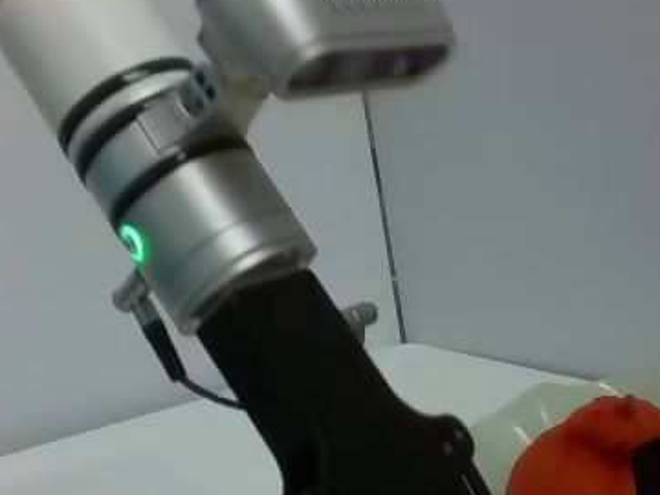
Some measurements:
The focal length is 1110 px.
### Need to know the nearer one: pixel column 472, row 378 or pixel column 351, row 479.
pixel column 351, row 479

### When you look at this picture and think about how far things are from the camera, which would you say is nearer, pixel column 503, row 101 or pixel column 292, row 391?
pixel column 292, row 391

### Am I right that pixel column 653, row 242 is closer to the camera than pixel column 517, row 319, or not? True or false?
true

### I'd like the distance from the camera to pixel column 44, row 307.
859 mm

